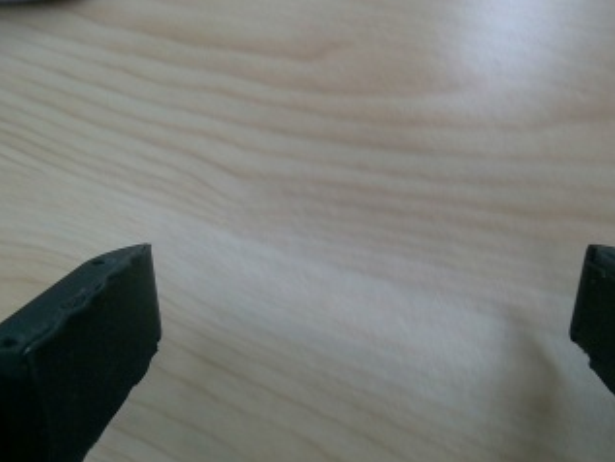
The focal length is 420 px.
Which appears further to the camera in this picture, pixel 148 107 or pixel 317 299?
pixel 148 107

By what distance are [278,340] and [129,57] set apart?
122 mm

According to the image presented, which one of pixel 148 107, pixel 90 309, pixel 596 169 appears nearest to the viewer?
pixel 90 309

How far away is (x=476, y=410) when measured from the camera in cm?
9.7

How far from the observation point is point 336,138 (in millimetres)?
136

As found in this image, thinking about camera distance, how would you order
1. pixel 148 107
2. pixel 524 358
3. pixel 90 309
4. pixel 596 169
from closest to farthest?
pixel 90 309 < pixel 524 358 < pixel 596 169 < pixel 148 107

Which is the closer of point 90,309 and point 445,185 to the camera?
point 90,309

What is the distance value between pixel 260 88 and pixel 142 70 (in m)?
0.045

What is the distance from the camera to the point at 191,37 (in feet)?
0.534

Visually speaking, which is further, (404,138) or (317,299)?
(404,138)

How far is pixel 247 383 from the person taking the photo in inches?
4.10

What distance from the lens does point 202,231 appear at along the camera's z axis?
12.4cm

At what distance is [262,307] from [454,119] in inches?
3.38

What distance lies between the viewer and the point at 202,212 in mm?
127

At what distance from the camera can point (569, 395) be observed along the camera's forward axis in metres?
0.096

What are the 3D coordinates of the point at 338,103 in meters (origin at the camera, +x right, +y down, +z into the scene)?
(0.011, -0.043, 0.142)

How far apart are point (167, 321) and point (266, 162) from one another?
55mm

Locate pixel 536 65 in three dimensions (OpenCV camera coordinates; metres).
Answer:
(0.081, -0.058, 0.144)

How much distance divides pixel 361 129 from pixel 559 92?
0.069 meters

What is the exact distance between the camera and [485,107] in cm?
13.7

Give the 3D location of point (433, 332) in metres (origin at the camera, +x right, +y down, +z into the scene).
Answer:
(0.032, 0.026, 0.106)

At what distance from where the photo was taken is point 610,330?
74 mm

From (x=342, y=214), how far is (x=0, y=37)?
6.12 inches
